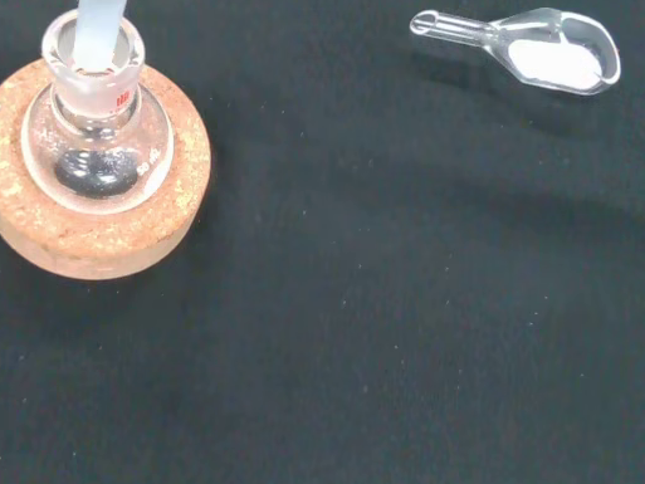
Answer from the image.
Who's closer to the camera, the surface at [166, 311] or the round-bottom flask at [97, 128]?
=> the round-bottom flask at [97, 128]
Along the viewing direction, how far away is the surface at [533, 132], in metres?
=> ~0.365 m
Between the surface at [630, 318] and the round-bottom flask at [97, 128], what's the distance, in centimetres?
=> ~24.4 cm
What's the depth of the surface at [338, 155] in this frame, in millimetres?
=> ~328 mm
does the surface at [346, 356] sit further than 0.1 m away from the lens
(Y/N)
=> Y
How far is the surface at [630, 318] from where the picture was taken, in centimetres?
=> ~34.7 cm
